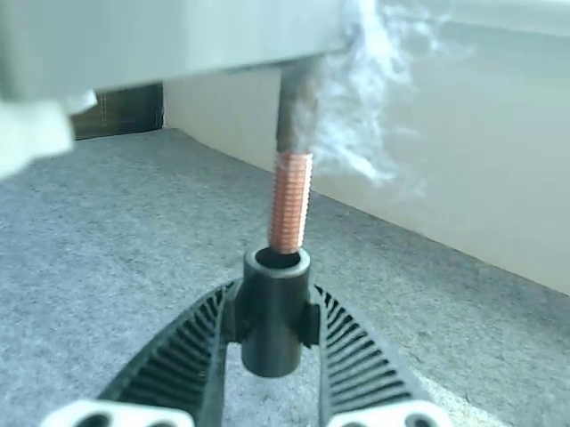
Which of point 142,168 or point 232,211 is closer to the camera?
point 232,211

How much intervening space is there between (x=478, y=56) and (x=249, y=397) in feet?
1.28

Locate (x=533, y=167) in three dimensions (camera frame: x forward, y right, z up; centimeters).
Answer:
(41.5, 24.6, 4.8)

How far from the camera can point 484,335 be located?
1.154 feet

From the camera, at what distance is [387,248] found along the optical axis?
18.37 inches

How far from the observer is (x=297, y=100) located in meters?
0.10

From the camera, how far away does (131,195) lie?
508mm

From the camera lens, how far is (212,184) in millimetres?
568

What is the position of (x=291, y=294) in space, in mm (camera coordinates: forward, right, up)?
(107, -1, -21)

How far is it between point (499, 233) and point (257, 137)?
373 mm

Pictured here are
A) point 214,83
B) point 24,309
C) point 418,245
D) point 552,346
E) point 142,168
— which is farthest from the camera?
point 214,83

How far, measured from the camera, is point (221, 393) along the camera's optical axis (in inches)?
3.48

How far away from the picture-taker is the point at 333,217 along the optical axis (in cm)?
52.3

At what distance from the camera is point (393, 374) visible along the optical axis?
85 mm

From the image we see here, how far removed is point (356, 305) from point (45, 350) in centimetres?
24.6

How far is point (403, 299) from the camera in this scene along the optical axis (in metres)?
0.38

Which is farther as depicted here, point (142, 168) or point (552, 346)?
point (142, 168)

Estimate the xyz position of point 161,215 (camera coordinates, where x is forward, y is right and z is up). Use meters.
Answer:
(0.471, -0.157, -0.002)

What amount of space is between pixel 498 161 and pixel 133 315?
1.280ft

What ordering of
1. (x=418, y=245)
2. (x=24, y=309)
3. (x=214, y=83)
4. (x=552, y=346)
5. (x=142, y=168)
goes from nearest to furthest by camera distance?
(x=24, y=309), (x=552, y=346), (x=418, y=245), (x=142, y=168), (x=214, y=83)

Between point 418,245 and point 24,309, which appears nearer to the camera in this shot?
point 24,309

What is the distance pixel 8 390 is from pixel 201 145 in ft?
1.72

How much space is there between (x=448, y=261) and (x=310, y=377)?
0.25 metres
